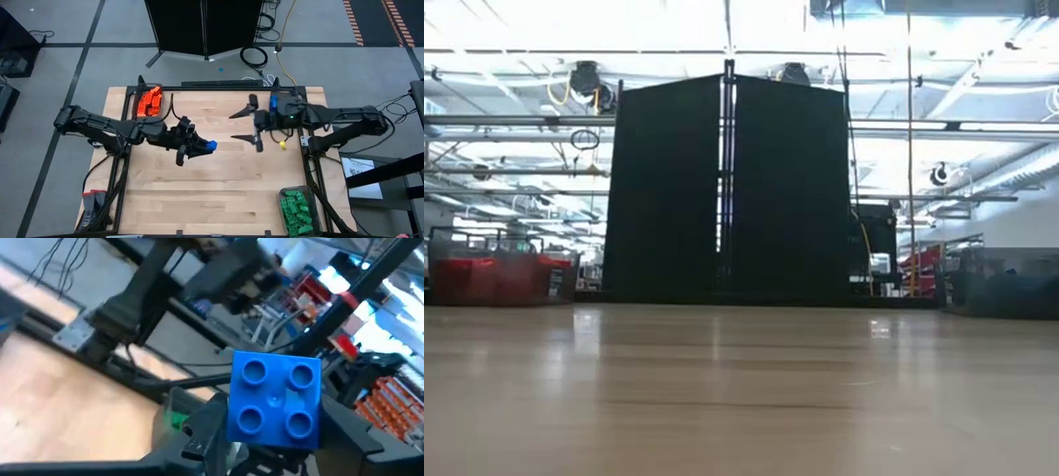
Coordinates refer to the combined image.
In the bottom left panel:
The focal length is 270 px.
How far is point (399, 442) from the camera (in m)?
0.065
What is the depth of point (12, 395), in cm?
42.0
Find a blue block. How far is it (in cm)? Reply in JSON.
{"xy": [277, 399], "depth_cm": 9.2}
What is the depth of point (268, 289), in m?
0.247
